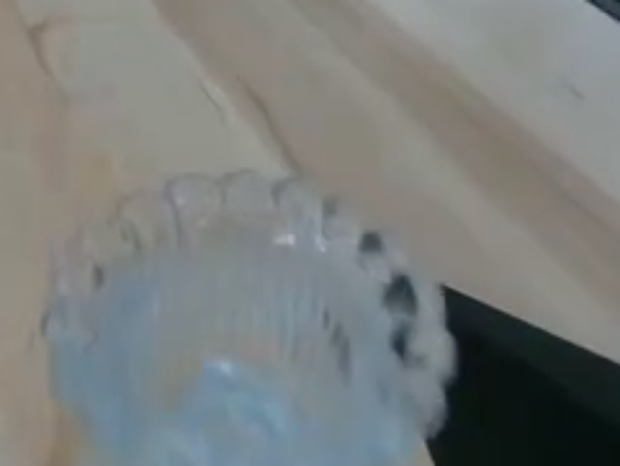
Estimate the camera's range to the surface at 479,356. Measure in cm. 9.5 cm
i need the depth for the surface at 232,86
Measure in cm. 25.3 cm
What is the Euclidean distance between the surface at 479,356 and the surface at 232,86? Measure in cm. 17.3 cm
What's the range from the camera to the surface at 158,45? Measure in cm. 26.3 cm
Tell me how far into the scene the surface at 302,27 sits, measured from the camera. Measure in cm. 28.0 cm
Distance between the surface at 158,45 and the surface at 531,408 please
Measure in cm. 20.4 cm
